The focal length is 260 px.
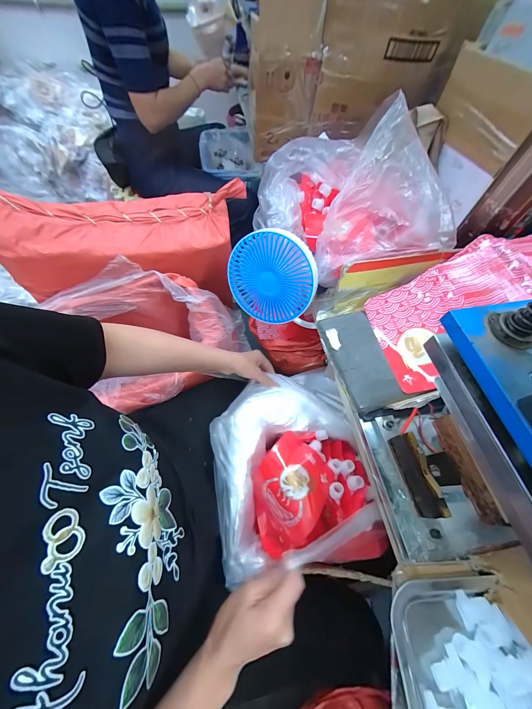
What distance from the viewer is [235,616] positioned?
28.2 cm

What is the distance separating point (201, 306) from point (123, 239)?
0.215m

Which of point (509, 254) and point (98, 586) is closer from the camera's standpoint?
point (98, 586)

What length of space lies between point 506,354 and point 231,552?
42.5 cm

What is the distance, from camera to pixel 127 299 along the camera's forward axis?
0.543 m

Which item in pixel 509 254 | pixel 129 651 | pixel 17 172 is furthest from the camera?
pixel 17 172

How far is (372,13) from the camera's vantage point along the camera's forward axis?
521mm

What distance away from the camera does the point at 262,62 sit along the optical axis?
2.067ft

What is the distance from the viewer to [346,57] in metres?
0.581

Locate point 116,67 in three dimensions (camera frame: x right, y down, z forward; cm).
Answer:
(-40.3, -77.4, 69.9)

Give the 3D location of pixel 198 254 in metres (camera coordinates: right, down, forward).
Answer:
(-0.149, -0.221, 0.574)

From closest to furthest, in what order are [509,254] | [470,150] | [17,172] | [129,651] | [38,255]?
[129,651] < [509,254] < [38,255] < [470,150] < [17,172]

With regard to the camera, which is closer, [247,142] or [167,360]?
[167,360]

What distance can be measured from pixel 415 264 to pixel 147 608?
1.915 ft

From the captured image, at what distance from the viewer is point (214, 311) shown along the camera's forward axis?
0.547 meters

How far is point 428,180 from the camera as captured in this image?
1.328ft

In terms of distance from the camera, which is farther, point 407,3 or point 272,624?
point 407,3

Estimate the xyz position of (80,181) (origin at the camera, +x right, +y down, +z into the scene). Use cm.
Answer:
(-95.3, -89.1, 133.3)

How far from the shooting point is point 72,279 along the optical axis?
559 mm

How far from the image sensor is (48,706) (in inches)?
5.59

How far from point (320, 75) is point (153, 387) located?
0.840m

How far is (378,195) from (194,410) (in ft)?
1.688

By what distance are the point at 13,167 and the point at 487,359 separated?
1.840 metres
